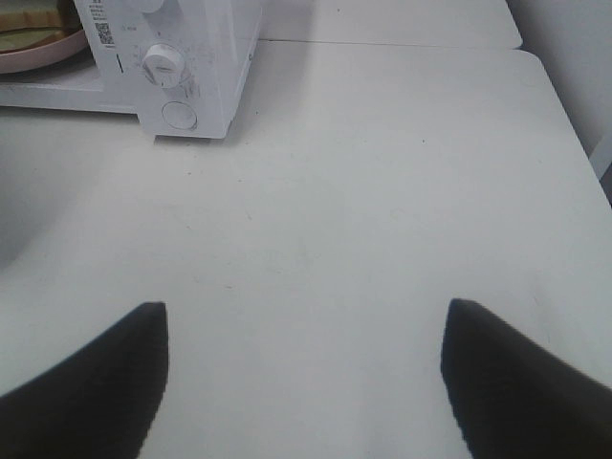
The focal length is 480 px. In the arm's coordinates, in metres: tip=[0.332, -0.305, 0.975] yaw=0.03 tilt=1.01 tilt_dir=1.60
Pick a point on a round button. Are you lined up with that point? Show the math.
Round button: pixel (179, 115)
Going straight down, the gripper lands: below the picture
Gap right in the picture ≈ -0.125 m
Gap up in the picture ≈ 0.341 m
Picture right, in the arm's axes = (cos(yaw), sin(yaw)) = (cos(0.03), sin(0.03)) = (1.000, 0.030)
Picture up, in the arm's axes = (-sin(yaw), cos(yaw)) = (-0.030, 1.000)
Move = gap right · picture right + gap up · picture up = -0.125 · (1.000, 0.030) + 0.341 · (-0.030, 1.000) = (-0.135, 0.337) m
Target = tip + move = (0.332, -0.305) + (-0.135, 0.337) = (0.197, 0.032) m
Distance to move = √((-0.135)² + 0.337²) = 0.363 m
Lined up (within 0.02 m)? 0.363 ≥ 0.02, so no
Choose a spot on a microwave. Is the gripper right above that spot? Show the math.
Microwave: pixel (168, 61)
Going straight down, the gripper lands: below the picture
Gap right in the picture ≈ -0.118 m
Gap up in the picture ≈ 0.331 m
Picture right, in the arm's axes = (cos(yaw), sin(yaw)) = (cos(0.03), sin(0.03)) = (1.000, 0.030)
Picture up, in the arm's axes = (-sin(yaw), cos(yaw)) = (-0.030, 1.000)
Move = gap right · picture right + gap up · picture up = -0.118 · (1.000, 0.030) + 0.331 · (-0.030, 1.000) = (-0.128, 0.327) m
Target = tip + move = (0.332, -0.305) + (-0.128, 0.327) = (0.204, 0.022) m
Distance to move = √((-0.128)² + 0.327²) = 0.351 m
Lined up (within 0.02 m)? 0.351 ≥ 0.02, so no
